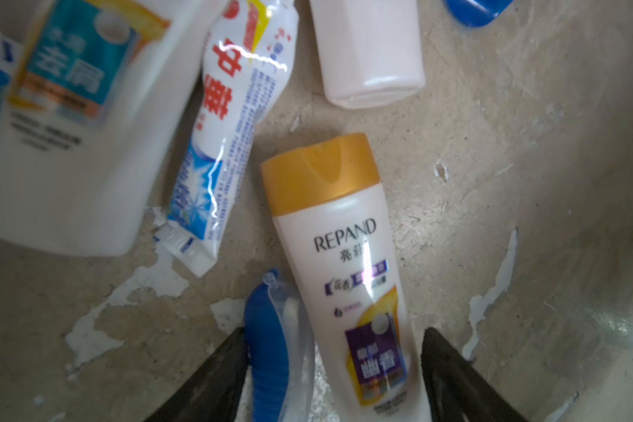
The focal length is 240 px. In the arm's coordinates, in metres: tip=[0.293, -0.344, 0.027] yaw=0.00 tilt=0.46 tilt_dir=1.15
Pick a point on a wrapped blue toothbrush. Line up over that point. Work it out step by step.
Wrapped blue toothbrush: pixel (264, 347)
Spot straight below the gripper: (335, 342)
Error right in the picture: about -0.027 m
Error up in the picture: about 0.004 m
Picture right, in the arm's axes = (cos(yaw), sin(yaw)) = (cos(0.00), sin(0.00)) = (1.000, 0.000)
Picture up, in the arm's axes = (-sin(yaw), cos(yaw)) = (0.000, 1.000)
Move = error right * picture right + error up * picture up = -0.027 * (1.000, 0.000) + 0.004 * (0.000, 1.000) = (-0.027, 0.004) m
Goal = tip + move = (0.293, -0.344) + (-0.027, 0.004) = (0.266, -0.340) m
Length of the move = sqrt((-0.027)^2 + 0.004^2) = 0.027 m
Lined up already (within 0.02 m)? 0.027 >= 0.02, so no
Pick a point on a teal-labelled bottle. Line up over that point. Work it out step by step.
Teal-labelled bottle: pixel (73, 175)
Spot straight below the gripper: (335, 342)
Error right in the picture: about -0.073 m
Error up in the picture: about 0.060 m
Picture right, in the arm's axes = (cos(yaw), sin(yaw)) = (cos(0.00), sin(0.00)) = (1.000, 0.000)
Picture up, in the arm's axes = (-sin(yaw), cos(yaw)) = (0.000, 1.000)
Move = error right * picture right + error up * picture up = -0.073 * (1.000, 0.000) + 0.060 * (0.000, 1.000) = (-0.073, 0.060) m
Goal = tip + move = (0.293, -0.344) + (-0.073, 0.060) = (0.220, -0.284) m
Length of the move = sqrt((-0.073)^2 + 0.060^2) = 0.094 m
Lined up already (within 0.02 m)? 0.094 >= 0.02, so no
